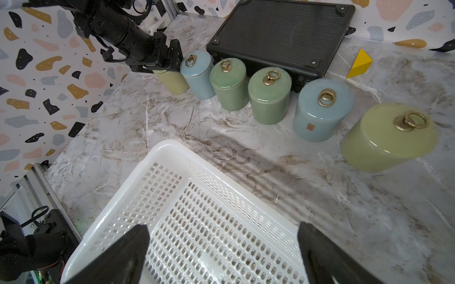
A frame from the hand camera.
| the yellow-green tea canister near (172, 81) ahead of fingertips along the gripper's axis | 38 centimeters |
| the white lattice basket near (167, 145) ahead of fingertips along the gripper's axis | 19 centimeters |
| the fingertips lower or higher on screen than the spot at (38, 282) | Higher |
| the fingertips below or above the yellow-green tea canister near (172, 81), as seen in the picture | Below |
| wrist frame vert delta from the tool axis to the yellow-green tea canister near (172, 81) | Up 3 centimeters |
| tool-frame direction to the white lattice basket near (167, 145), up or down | Down |
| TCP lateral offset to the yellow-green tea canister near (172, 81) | Left 14 centimeters |
